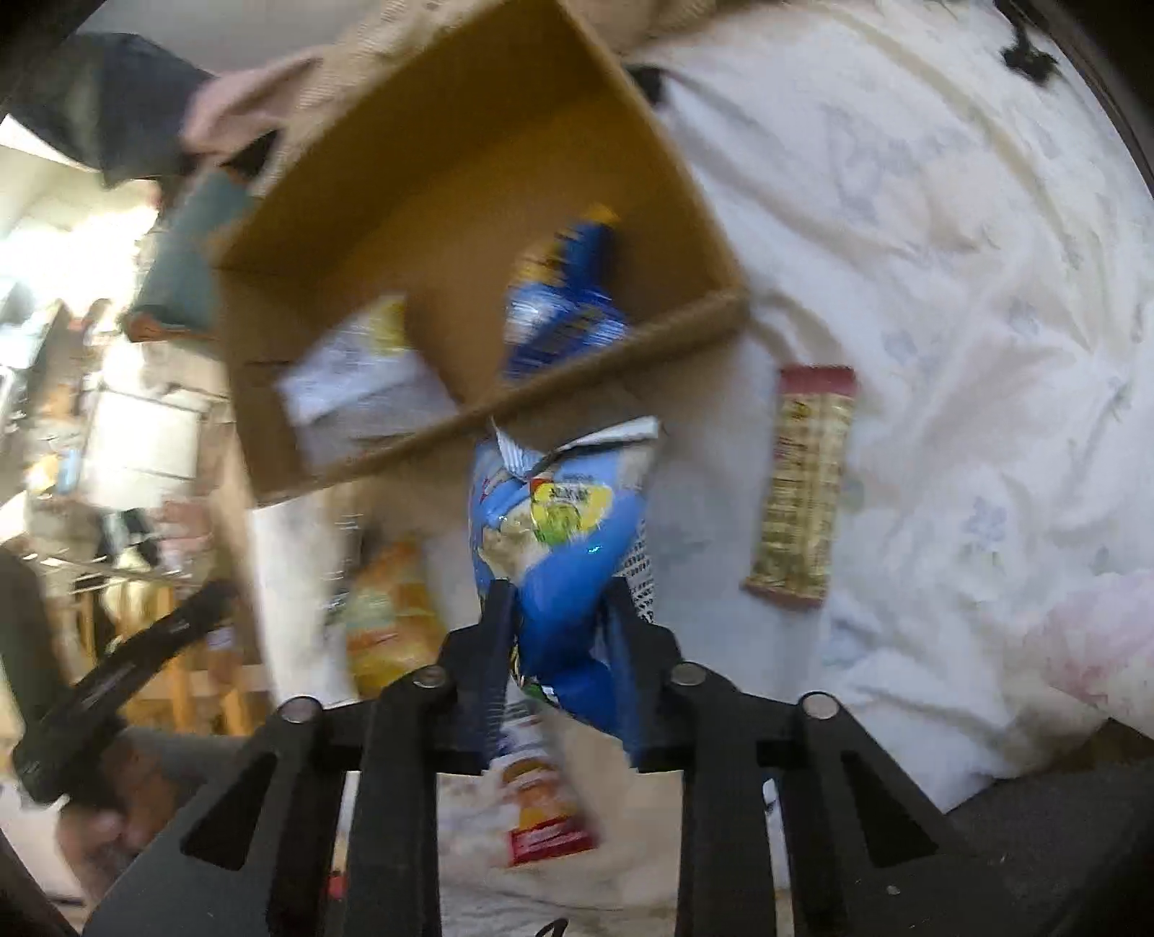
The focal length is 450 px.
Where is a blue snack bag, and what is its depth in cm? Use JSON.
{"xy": [555, 525], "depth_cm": 11.8}
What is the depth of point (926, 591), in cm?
12.7
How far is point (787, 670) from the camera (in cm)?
15.2
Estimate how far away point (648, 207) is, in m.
0.203
